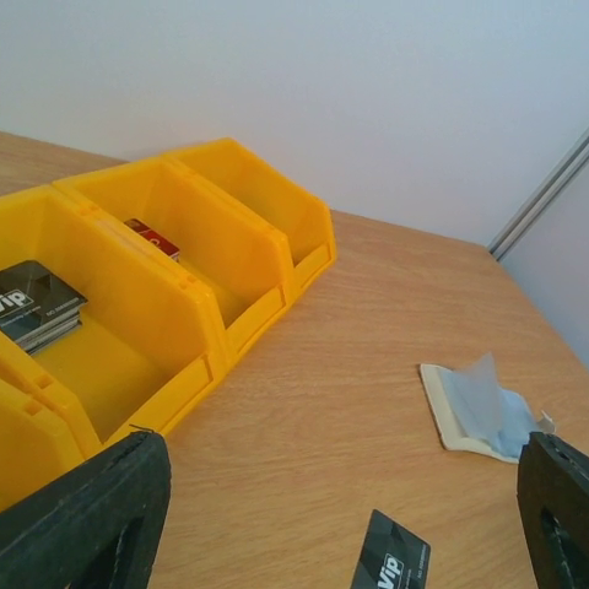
Should the end effector go left or right so it's aligned with the card @ column 395, row 557? -> right
In the wrist camera's image, what's the vertical gap between the card @ column 395, row 557 and the gripper's pointing direction, in mm? Digits only. Positive means up. -> -253
